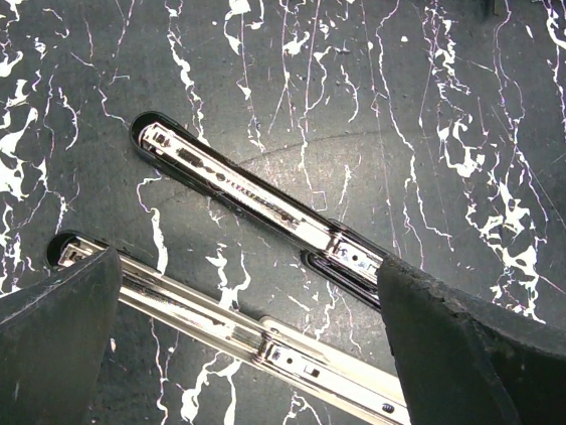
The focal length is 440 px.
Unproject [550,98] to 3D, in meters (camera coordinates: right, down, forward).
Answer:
(0.203, -0.087, 0.342)

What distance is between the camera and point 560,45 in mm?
345

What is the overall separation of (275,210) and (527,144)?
0.206m

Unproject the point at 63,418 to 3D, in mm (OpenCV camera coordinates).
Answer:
(-54, 50, 103)

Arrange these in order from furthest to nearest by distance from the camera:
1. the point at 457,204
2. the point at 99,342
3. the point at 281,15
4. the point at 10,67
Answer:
1. the point at 457,204
2. the point at 281,15
3. the point at 10,67
4. the point at 99,342

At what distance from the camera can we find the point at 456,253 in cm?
32.2

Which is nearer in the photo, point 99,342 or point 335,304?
point 99,342

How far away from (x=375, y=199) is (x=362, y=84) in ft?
0.270

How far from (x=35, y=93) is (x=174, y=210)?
0.116 metres

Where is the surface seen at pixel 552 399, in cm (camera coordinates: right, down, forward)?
(3.8, 2.7, 6.4)

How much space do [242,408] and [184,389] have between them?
4.1cm

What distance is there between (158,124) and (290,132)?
9.0cm

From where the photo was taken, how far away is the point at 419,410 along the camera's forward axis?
0.373 feet

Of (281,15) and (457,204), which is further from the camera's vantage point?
(457,204)

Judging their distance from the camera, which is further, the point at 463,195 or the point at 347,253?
the point at 463,195

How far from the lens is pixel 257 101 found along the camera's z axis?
0.965ft

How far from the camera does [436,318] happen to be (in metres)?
0.102

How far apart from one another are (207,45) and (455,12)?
186 millimetres

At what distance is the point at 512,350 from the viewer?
0.074 meters

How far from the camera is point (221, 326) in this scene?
0.882 ft

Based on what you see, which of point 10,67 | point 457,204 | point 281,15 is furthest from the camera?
point 457,204

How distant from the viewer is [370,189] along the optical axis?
12.19 inches

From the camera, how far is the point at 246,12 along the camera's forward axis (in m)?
0.294
